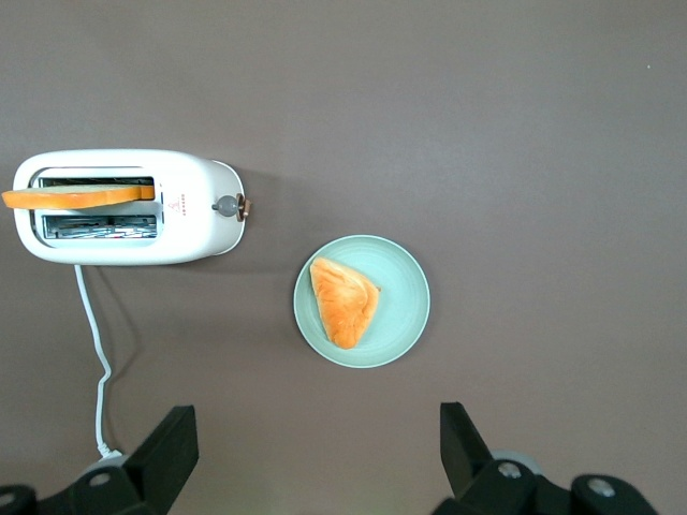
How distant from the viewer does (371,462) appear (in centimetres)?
66.4

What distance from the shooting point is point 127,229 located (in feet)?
1.54

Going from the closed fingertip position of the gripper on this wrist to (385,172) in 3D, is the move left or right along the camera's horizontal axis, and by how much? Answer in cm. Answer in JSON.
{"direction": "right", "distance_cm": 6.5}

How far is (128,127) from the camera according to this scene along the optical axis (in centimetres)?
60.4

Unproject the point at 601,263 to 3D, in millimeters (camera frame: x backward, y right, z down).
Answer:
(-627, 387, 8)

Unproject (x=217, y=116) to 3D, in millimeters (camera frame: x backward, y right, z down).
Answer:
(-602, -191, -208)

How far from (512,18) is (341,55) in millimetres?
250

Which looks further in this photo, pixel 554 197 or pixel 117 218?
pixel 554 197

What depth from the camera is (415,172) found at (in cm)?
61.2

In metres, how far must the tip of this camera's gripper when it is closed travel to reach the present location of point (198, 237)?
0.36

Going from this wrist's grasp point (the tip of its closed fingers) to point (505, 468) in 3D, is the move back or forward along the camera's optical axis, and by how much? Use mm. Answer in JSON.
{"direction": "back", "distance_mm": 63}

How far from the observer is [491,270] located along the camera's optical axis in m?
0.63

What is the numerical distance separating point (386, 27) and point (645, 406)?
70.8cm

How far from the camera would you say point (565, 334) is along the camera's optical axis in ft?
2.10

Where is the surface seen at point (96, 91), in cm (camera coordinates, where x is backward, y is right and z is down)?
(-59.8, -36.8, -24.4)

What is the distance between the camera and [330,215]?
2.031 feet

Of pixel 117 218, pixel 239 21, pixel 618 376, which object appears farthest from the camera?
pixel 618 376

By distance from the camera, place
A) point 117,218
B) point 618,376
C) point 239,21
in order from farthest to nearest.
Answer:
1. point 618,376
2. point 239,21
3. point 117,218

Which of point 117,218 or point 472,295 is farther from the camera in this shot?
point 472,295

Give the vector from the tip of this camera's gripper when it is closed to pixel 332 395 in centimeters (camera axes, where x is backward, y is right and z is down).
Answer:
(-49.6, -1.5, 16.3)

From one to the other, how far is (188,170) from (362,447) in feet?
1.62

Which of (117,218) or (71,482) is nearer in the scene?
(117,218)

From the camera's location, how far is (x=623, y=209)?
2.027ft

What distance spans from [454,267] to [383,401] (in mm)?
238

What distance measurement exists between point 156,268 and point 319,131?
1.058 ft

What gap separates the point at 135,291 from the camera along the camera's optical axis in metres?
0.63

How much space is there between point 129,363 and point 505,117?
68.4 centimetres
